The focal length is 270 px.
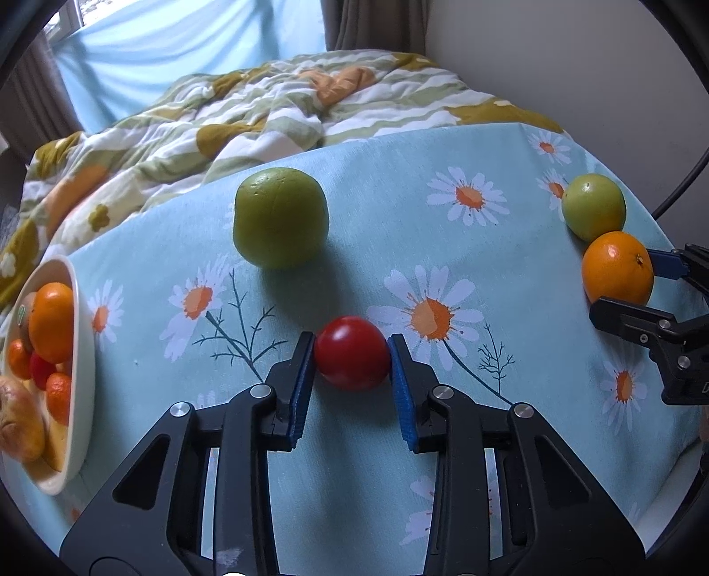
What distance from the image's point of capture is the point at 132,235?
0.175 m

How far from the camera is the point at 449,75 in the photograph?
619mm

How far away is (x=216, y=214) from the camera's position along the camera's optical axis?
178mm

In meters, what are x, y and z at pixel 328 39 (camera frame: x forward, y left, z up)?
(0.934, 0.113, 1.085)

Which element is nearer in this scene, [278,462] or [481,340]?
[278,462]

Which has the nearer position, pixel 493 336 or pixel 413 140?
pixel 493 336

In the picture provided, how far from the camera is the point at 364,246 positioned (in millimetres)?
159

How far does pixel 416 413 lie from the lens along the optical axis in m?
0.071

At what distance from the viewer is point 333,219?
170mm

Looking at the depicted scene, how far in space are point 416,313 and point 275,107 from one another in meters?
0.566

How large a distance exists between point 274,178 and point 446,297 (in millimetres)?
107

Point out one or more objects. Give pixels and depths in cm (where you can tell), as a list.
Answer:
- white bowl (82,354)
- green fruit (281,217): 12.0 cm
- small red tomato (352,352): 10.3 cm
- daisy tablecloth (443,221): 16.7 cm

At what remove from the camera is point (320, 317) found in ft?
0.452

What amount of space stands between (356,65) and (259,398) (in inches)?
35.47

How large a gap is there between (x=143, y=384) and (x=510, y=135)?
37.0 centimetres

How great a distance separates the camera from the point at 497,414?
6.8 cm

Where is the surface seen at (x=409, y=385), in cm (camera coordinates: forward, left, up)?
(8.3, -1.9, -3.7)

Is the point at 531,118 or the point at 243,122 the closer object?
the point at 531,118
